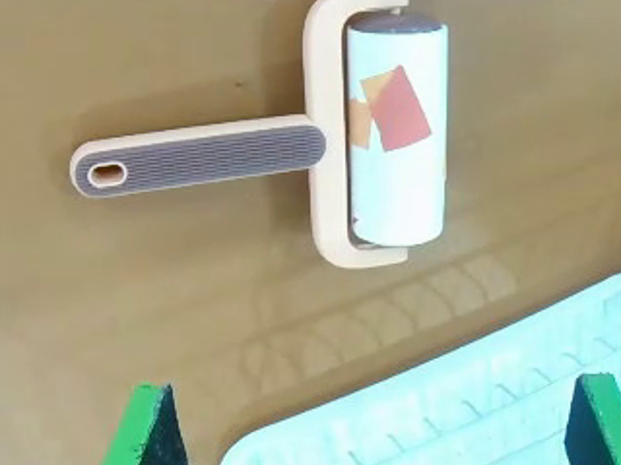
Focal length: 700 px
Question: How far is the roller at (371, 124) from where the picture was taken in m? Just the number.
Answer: 0.303

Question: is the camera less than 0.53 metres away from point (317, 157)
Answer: yes

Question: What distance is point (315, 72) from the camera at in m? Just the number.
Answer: 0.304

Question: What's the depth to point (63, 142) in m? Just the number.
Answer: 0.296

